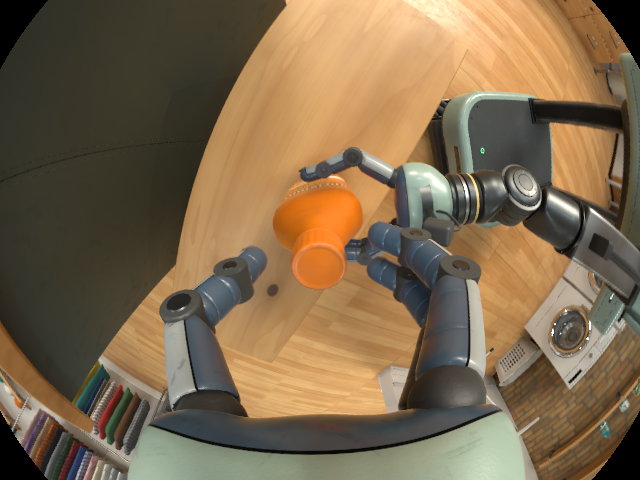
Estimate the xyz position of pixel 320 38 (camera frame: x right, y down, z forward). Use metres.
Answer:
(0.001, -0.343, 0.260)

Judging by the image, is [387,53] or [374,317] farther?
[374,317]

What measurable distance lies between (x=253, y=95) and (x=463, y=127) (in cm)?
57.3

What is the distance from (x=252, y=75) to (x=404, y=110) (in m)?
0.27

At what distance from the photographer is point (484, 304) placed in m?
1.14

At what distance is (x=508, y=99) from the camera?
0.43 meters

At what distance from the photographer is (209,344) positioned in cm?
6.0

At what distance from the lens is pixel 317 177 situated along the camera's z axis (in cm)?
23.1

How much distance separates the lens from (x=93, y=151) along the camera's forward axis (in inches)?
6.35

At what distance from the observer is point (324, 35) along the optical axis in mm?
258

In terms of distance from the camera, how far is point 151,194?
0.37 m

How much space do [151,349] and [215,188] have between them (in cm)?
187.2

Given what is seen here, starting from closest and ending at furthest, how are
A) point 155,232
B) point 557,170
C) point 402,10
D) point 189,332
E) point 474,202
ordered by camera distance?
point 189,332, point 474,202, point 402,10, point 155,232, point 557,170

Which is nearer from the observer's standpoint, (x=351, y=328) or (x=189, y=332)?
(x=189, y=332)

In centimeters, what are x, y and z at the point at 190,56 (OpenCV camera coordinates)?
(-22.6, -32.0, 23.7)

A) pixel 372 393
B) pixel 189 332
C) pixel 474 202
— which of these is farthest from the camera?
pixel 372 393

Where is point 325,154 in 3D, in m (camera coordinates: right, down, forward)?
(0.009, -0.145, 0.351)

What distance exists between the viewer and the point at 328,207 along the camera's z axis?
0.19 meters

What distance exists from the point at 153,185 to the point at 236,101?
0.25 metres

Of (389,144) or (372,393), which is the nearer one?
(389,144)

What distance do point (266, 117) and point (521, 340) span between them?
8.936ft

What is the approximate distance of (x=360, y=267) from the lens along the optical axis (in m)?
0.97

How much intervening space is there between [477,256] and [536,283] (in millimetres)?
925
